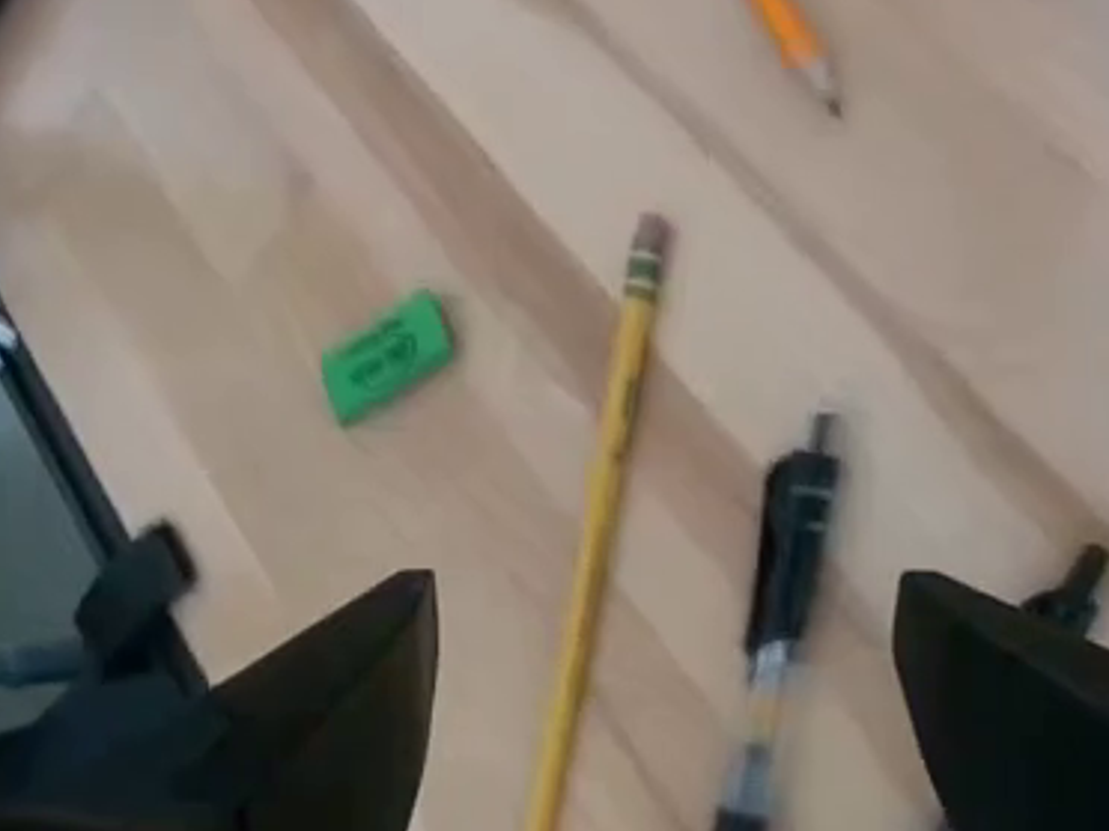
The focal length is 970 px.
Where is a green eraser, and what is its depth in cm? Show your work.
Pixel: (397, 349)
Edge pixels: (367, 329), (407, 388)
Span in pixels = sqrt((407 - 367)**2 + (388 - 329)**2) = 71 px
Real span ~ 2.1 cm
Depth = focal length * real span / span in pixels = 970 * 2.1 / 71 = 28.7 cm
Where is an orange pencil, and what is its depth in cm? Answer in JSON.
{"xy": [800, 49], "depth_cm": 22.2}
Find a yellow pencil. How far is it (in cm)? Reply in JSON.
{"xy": [657, 233], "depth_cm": 23.8}
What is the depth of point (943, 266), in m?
0.209
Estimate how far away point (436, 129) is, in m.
0.274
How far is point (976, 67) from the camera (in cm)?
20.7
